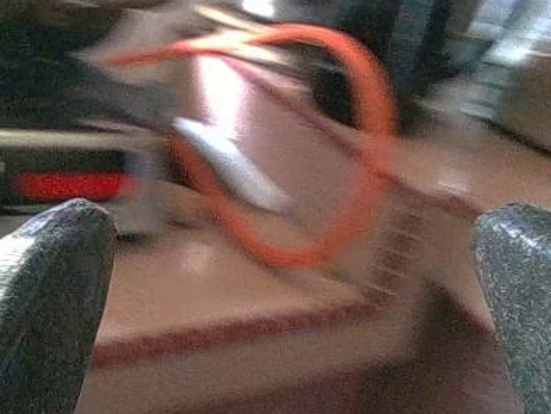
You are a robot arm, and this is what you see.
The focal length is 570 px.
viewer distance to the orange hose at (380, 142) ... 438 millimeters
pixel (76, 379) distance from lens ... 84 millimeters
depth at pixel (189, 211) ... 521 millimeters
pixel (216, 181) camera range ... 611 millimeters
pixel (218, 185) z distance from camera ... 604 millimeters
